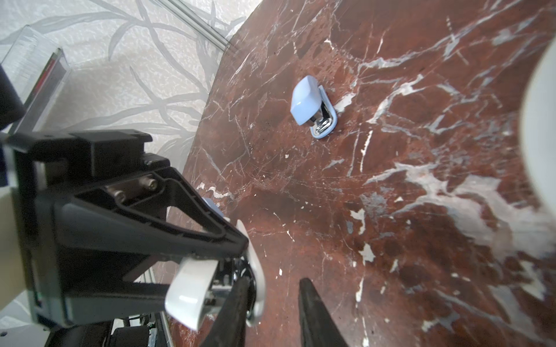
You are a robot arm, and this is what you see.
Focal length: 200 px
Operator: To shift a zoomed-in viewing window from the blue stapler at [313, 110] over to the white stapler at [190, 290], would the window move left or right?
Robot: left
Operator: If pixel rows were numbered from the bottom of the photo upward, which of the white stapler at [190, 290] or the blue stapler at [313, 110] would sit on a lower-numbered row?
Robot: the white stapler
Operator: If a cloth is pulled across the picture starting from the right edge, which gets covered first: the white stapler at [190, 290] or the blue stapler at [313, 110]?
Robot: the blue stapler
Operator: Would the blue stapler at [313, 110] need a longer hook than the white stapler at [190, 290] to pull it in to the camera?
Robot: yes
